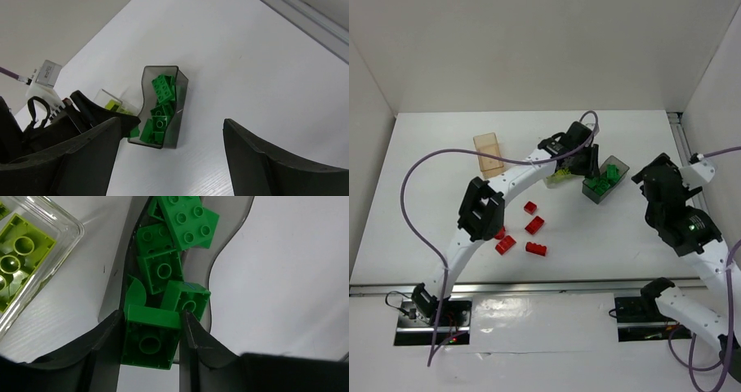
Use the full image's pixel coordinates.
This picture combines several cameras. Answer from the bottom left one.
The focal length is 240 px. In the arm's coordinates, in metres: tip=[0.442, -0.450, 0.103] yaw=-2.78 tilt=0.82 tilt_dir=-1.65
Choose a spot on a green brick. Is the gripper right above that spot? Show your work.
Green brick: pixel (149, 336)
Spot straight below the gripper: (146, 316)
Offset right in the picture ≈ -0.005 m
Offset up in the picture ≈ -0.007 m
Picture right, in the arm's axes = (cos(yaw), sin(yaw)) = (cos(-2.78), sin(-2.78)) = (-0.935, -0.354)
Picture up, in the arm's axes = (-sin(yaw), cos(yaw)) = (0.354, -0.935)
Move = offset right × picture right + offset up × picture up = -0.005 × (-0.935, -0.354) + (-0.007) × (0.354, -0.935) = (0.002, 0.008) m
New position = tip + move = (0.442, -0.450) + (0.002, 0.008) = (0.444, -0.442) m
Length of the move = √(0.002² + 0.008²) = 0.008 m
Lined up (within 0.02 m)? 0.008 < 0.02, so yes
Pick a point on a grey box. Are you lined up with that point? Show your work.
Grey box: pixel (238, 209)
Spot straight below the gripper: (146, 316)
Offset right in the picture ≈ 0.089 m
Offset up in the picture ≈ 0.074 m
Picture right, in the arm's axes = (cos(yaw), sin(yaw)) = (cos(-2.78), sin(-2.78)) = (-0.935, -0.354)
Picture up, in the arm's axes = (-sin(yaw), cos(yaw)) = (0.354, -0.935)
Move = offset right × picture right + offset up × picture up = 0.089 × (-0.935, -0.354) + 0.074 × (0.354, -0.935) = (-0.057, -0.101) m
New position = tip + move = (0.442, -0.450) + (-0.057, -0.101) = (0.385, -0.551) m
Length of the move = √((-0.057)² + (-0.101)²) = 0.116 m
Lined up (within 0.02 m)? 0.116 ≥ 0.02, so no
